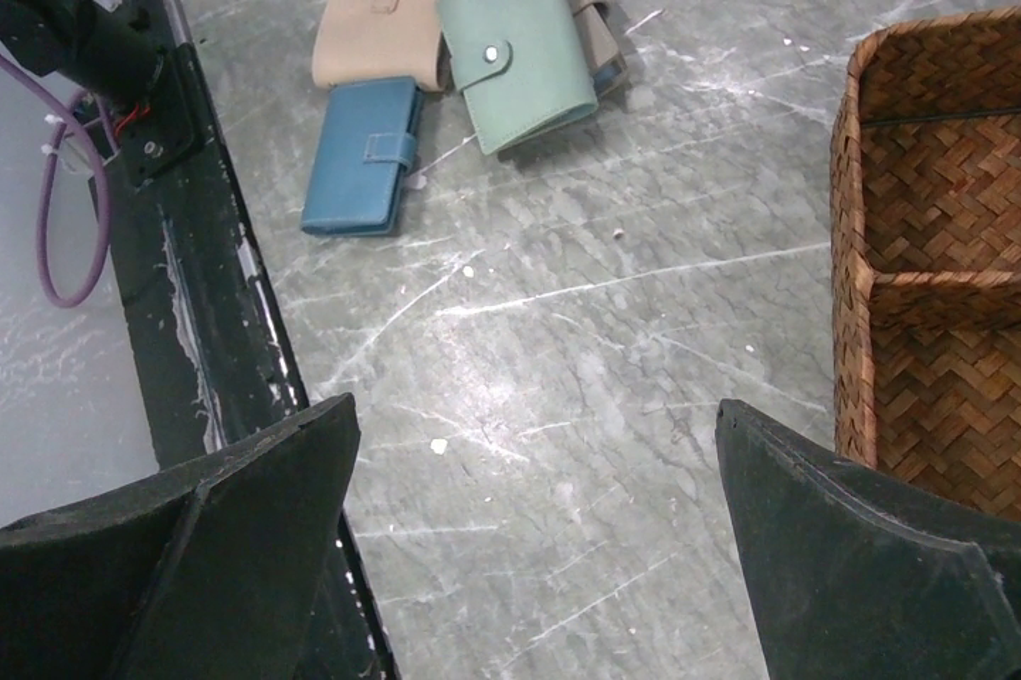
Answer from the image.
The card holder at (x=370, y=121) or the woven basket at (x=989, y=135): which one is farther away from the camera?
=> card holder
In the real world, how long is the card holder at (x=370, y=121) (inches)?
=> 4.3
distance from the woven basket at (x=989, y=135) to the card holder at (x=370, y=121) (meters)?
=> 0.354
